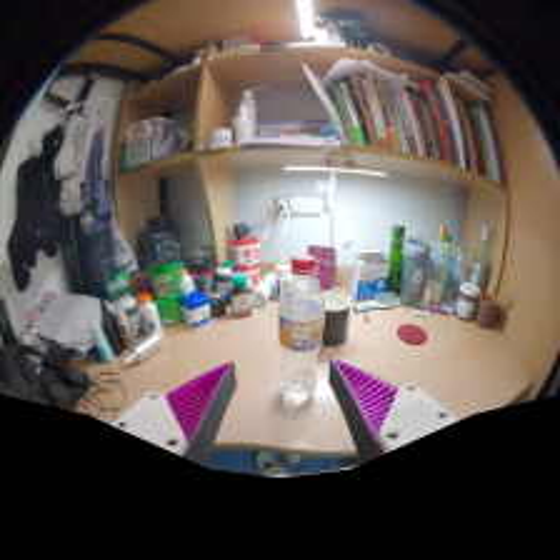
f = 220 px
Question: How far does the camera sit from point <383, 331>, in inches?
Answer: Roughly 21.1 inches from the viewpoint.

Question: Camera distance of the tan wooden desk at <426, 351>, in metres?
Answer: I'd say 0.431 metres.

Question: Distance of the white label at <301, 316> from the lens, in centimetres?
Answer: 26.9 centimetres.

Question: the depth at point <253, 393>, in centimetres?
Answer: Close to 35.7 centimetres.

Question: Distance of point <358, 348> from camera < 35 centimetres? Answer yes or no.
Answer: no

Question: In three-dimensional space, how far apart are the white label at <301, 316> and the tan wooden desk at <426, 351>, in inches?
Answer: Best guess: 15.6 inches.

